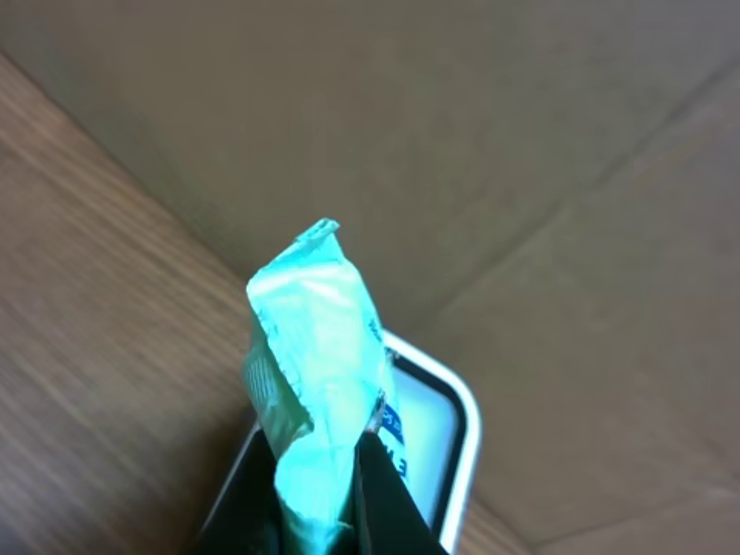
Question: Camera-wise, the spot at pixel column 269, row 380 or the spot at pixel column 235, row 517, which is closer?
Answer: spot at pixel column 235, row 517

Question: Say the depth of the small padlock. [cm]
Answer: not in view

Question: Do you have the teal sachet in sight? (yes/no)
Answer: yes

